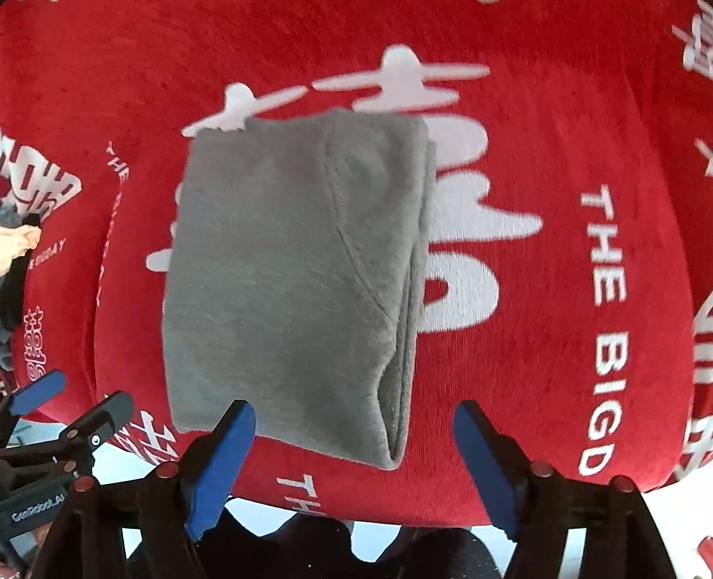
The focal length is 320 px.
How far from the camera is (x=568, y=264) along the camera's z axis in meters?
0.215

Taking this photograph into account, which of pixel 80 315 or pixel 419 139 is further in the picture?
pixel 80 315

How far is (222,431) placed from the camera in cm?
9.2

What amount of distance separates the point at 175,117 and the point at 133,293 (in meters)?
0.254

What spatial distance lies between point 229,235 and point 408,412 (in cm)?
18.5

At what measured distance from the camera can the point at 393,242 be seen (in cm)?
20.0

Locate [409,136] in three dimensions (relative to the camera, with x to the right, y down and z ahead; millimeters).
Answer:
(39, -115, 218)

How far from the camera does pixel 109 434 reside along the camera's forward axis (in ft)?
0.386

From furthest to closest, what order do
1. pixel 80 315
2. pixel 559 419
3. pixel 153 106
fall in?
1. pixel 80 315
2. pixel 153 106
3. pixel 559 419

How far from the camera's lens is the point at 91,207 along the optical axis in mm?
447

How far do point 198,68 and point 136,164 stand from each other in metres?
0.215

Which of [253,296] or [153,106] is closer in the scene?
[253,296]

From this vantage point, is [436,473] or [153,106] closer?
[436,473]

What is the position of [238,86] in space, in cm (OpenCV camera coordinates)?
(-14.8, -26.5, 32.9)

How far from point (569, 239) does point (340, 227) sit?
0.603 feet

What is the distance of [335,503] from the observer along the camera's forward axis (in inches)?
10.15

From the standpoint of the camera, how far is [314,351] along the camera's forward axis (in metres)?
0.207

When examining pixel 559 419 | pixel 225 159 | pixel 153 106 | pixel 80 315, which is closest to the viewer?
pixel 559 419

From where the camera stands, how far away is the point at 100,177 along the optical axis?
1.404ft

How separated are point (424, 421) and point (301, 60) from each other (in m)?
0.405

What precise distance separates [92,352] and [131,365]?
6.29 inches

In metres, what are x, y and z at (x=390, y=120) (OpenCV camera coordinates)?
(0.027, -0.135, 0.228)

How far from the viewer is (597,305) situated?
20.4 cm
